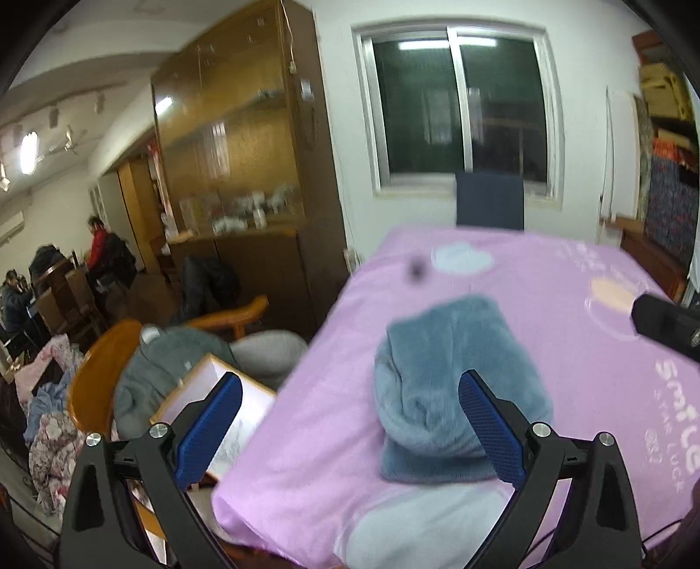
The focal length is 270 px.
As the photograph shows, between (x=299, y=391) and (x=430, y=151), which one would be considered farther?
(x=430, y=151)

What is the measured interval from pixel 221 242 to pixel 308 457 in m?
1.447

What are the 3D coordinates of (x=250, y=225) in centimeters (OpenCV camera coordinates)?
(-57.6, -41.6, 143.8)

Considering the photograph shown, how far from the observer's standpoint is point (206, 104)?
116.3 cm

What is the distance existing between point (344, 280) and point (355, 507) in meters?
1.601

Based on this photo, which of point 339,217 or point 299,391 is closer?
point 299,391

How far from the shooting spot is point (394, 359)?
274 mm

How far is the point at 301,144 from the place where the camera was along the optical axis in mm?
1187

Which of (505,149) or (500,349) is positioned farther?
(505,149)

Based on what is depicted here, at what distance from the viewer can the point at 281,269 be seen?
4.484 feet

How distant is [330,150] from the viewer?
1439 millimetres

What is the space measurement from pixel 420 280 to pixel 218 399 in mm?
539

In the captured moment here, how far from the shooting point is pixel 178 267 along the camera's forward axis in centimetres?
168.6

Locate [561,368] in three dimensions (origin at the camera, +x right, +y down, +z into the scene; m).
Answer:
(0.317, 0.107, 0.306)

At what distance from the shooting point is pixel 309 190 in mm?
1317

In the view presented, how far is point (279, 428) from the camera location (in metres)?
0.304

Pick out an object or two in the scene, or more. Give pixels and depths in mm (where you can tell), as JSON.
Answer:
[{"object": "pink-covered counter", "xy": [569, 280], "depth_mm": 498}, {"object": "blue fleece garment", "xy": [455, 385]}]

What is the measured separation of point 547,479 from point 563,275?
687mm
